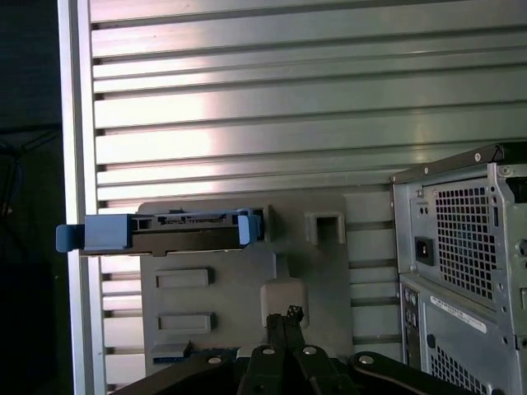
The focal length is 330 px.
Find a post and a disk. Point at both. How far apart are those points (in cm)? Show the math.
Post: at (276, 295), depth ~ 20.0 cm
Disk: at (177, 234), depth ~ 19.4 cm
Offset across the image ~ 7.0 cm
Depth offset = 20.0 - 19.4 = 0.6 cm
Straight-line distance = sqrt(offset across the image**2 + depth offset**2) = sqrt(7.0**2 + 0.6**2) = 7.0 cm
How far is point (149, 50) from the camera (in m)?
0.36
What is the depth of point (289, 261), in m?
0.34
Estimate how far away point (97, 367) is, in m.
0.35
